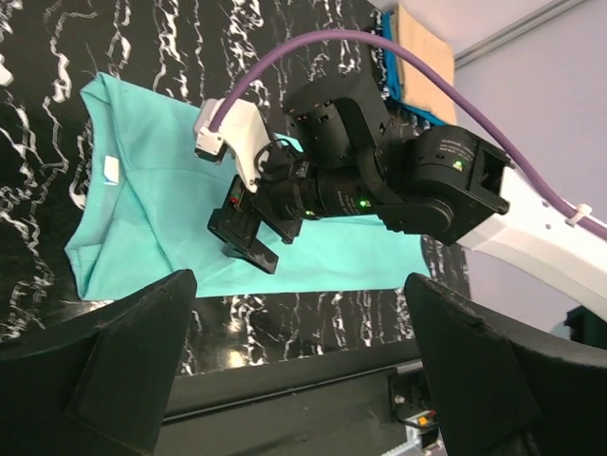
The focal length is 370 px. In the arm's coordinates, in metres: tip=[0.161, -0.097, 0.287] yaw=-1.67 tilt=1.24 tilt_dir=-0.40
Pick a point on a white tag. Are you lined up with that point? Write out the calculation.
White tag: at (112, 163)
Spot straight below the gripper: (110, 305)
Offset right in the picture ≈ -0.019 m
Offset up in the picture ≈ 0.140 m
Picture right, in the arm's axes = (cos(yaw), sin(yaw)) = (cos(-1.67), sin(-1.67)) = (-0.099, -0.995)
Picture up, in the arm's axes = (-sin(yaw), cos(yaw)) = (0.995, -0.099)
Move = offset right × picture right + offset up × picture up = -0.019 × (-0.099, -0.995) + 0.140 × (0.995, -0.099) = (0.141, 0.005) m
Target = tip + move = (0.161, -0.097) + (0.141, 0.005) = (0.302, -0.092) m
Length of the move = √(0.141² + 0.005²) = 0.141 m
Lined up (within 0.02 m)? 0.141 ≥ 0.02, so no
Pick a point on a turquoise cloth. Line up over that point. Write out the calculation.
Turquoise cloth: at (142, 232)
Spot straight below the gripper: (110, 305)
Offset right in the picture ≈ 0.020 m
Offset up in the picture ≈ 0.075 m
Picture right, in the arm's axes = (cos(yaw), sin(yaw)) = (cos(-1.67), sin(-1.67)) = (-0.099, -0.995)
Picture up, in the arm's axes = (-sin(yaw), cos(yaw)) = (0.995, -0.099)
Move = offset right × picture right + offset up × picture up = 0.020 × (-0.099, -0.995) + 0.075 × (0.995, -0.099) = (0.073, -0.027) m
Target = tip + move = (0.161, -0.097) + (0.073, -0.027) = (0.234, -0.124) m
Length of the move = √(0.073² + (-0.027)²) = 0.078 m
Already lined up (within 0.02 m)? 0.078 ≥ 0.02, so no
